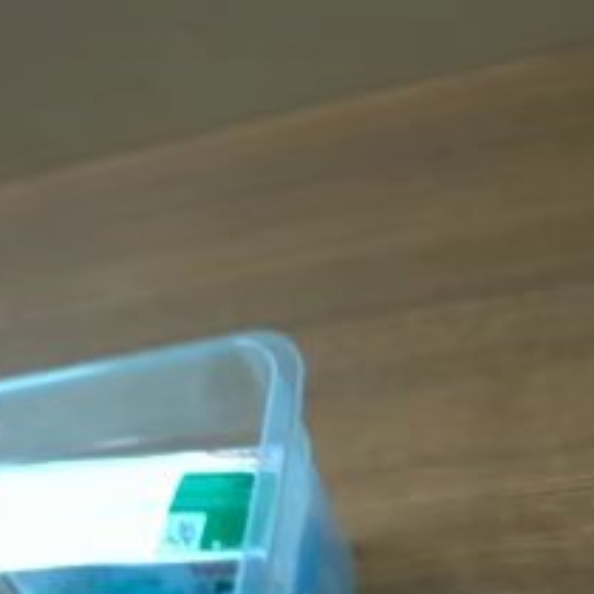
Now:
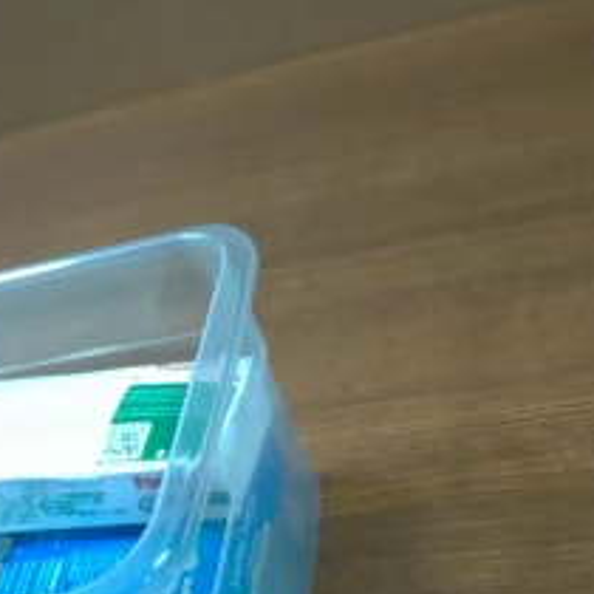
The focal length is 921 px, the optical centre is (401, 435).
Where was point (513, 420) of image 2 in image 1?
[532, 493]
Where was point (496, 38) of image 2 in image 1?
[508, 93]
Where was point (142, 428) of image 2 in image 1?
[198, 519]
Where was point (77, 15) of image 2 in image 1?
[103, 66]
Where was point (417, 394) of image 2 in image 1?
[441, 464]
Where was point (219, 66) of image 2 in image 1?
[239, 114]
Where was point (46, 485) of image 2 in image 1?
[109, 570]
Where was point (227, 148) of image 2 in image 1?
[250, 200]
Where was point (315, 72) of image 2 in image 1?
[333, 122]
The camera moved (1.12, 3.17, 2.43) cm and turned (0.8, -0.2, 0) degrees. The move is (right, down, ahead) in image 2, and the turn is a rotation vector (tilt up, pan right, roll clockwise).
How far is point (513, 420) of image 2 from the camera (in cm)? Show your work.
In image 1: (532, 493)
Lens distortion: small
Without the rotation = (532, 493) rotated by (-0.8, 0.2, 0) degrees = (535, 506)
Disparity in y = 506 - 420 = 86 px
Pixels from centre = 506 - 435 = 71 px
Depth = (focal length * move down - pixels from centre * move ahead) / disparity = (921 * 3.17 - 71 * 2.43) / 86 = (2919.57 - 172.53) / 86 = 2747.04 / 86 = 31.9 cm
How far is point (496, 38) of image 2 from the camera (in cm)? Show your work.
In image 1: (508, 93)
Lens distortion: small
Without the rotation = (508, 93) rotated by (-0.8, 0.2, 0) degrees = (511, 107)
Disparity in y = 107 - 38 = 69 px
Pixels from centre = 107 - 435 = -328 px
Depth = (focal length * move down - pixels from centre * move ahead) / disparity = (921 * 3.17 - (-328) * 2.43) / 69 = (2919.57 - (-797.04)) / 69 = 3716.61 / 69 = 53.9 cm
